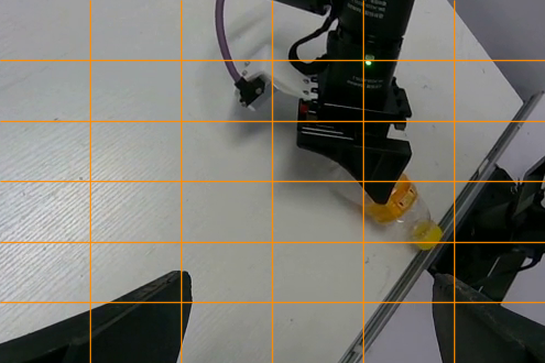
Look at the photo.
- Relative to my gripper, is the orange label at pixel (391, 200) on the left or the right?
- The orange label at pixel (391, 200) lies to the gripper's right.
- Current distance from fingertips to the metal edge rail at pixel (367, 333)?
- The gap between the jaw tips and the metal edge rail at pixel (367, 333) is about 0.329m.
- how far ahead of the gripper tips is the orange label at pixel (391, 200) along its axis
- The forward distance from the fingertips along the gripper's pointing direction to the orange label at pixel (391, 200) is 0.230m.
